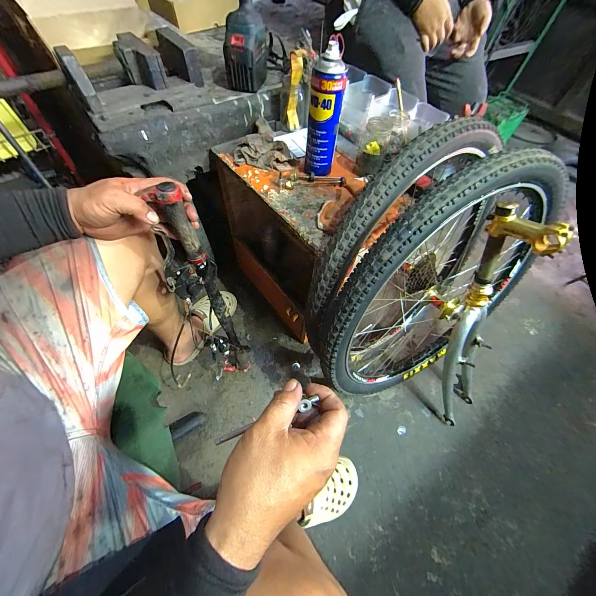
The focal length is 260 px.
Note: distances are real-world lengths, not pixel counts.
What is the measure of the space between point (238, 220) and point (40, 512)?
2.507 feet

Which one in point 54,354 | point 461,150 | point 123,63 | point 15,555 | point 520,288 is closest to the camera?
point 15,555

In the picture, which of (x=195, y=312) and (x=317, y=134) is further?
(x=195, y=312)

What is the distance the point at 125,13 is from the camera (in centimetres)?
69.2

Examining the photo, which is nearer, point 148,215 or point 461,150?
point 148,215

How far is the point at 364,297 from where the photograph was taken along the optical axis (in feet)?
1.387

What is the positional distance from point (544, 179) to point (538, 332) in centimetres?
76.7

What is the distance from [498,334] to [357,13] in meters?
1.079

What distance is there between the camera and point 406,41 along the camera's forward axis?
0.679 m

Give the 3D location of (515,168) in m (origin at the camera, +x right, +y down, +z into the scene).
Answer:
(0.331, -0.197, 0.396)

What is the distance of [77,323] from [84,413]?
12.9 cm

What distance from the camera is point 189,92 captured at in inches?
23.59

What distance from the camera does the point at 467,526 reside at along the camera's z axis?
0.667 meters

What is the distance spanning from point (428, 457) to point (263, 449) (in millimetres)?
740

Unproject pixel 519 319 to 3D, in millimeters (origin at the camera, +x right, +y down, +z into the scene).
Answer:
(843, 83, 994)

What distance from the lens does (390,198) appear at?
432 mm

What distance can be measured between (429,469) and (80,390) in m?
0.838

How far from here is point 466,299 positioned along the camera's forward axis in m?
0.604

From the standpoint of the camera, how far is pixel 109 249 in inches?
16.95

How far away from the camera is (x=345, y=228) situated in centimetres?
44.1

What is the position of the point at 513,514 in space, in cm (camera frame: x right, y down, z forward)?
(55.7, 55.9, 67.5)

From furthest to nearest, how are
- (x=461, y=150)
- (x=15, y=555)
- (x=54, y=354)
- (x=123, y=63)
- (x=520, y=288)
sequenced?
(x=520, y=288)
(x=123, y=63)
(x=461, y=150)
(x=54, y=354)
(x=15, y=555)

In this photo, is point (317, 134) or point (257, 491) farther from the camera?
point (317, 134)
